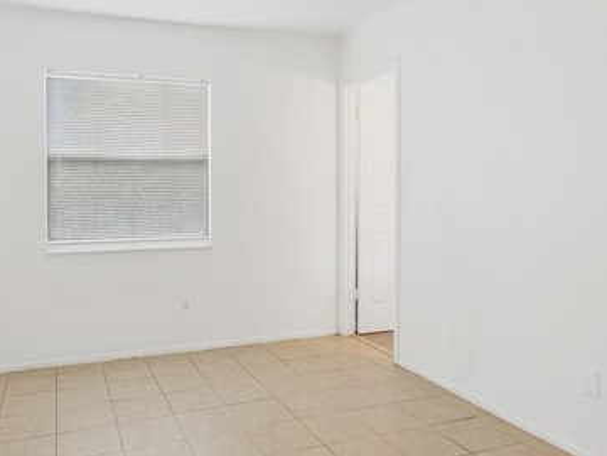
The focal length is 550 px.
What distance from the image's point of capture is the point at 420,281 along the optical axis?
12.2 ft

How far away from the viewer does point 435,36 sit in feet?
11.4

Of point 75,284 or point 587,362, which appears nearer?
point 587,362

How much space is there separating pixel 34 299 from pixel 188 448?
1.69 m

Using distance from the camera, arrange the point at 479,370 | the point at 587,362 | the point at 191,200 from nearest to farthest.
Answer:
the point at 587,362 → the point at 479,370 → the point at 191,200

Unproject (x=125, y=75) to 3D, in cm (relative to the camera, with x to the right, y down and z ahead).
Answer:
(-128, -110, 378)

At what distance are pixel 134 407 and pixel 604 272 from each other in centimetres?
246

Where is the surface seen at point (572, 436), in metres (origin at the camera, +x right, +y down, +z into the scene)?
(1.22, 0.95, 2.76)

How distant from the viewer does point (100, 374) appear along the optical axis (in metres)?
3.60

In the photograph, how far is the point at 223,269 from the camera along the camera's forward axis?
4.21m

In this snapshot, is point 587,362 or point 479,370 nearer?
point 587,362

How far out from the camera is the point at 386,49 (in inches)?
155

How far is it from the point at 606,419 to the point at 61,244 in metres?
3.25

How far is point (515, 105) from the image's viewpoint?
9.71ft

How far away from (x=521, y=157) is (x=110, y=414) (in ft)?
8.46

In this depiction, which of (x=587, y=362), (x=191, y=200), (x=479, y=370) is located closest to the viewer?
(x=587, y=362)

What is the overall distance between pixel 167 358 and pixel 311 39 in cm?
272

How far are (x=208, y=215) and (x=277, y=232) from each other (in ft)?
1.92

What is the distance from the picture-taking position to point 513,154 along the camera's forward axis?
2987mm

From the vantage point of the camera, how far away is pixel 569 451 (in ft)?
9.07

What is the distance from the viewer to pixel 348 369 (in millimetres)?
3866

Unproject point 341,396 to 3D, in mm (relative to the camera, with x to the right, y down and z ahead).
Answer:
(210, 993, 3378)

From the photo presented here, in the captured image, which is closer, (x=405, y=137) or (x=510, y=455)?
(x=510, y=455)
